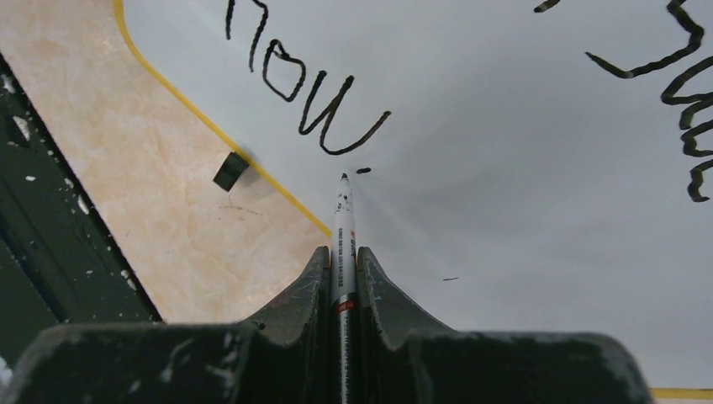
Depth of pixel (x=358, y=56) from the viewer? Pixel (x=358, y=56) sits about 146 millimeters away.
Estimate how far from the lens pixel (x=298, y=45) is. Its depth is about 158 millimeters.
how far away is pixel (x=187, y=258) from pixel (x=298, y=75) They're about 178 millimeters apart.
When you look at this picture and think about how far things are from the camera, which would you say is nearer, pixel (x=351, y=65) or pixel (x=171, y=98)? It's pixel (x=351, y=65).
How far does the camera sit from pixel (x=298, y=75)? Roughly 169 millimeters.
